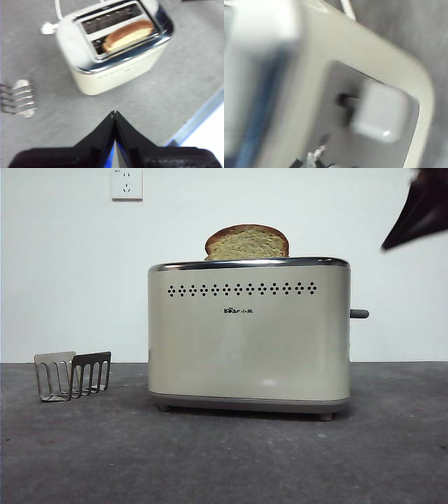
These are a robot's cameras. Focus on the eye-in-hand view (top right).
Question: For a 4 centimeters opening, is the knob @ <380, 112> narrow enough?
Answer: Yes.

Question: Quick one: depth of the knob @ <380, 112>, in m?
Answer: Estimated at 0.194 meters.

